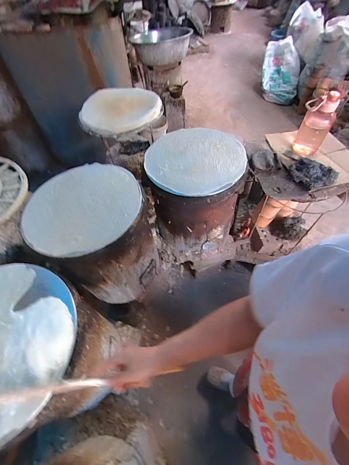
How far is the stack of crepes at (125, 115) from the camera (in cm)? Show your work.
Edges: (78, 114), (160, 111)
True size ≈ 38.6 cm
Size in pixels = sqrt((160 - 78)^2 + (114 - 111)^2) = 82 px
Focal length ≈ 220 px
Depth = focal length * true size / size in pixels = 220 * 38.6 / 82 = 103.6 cm
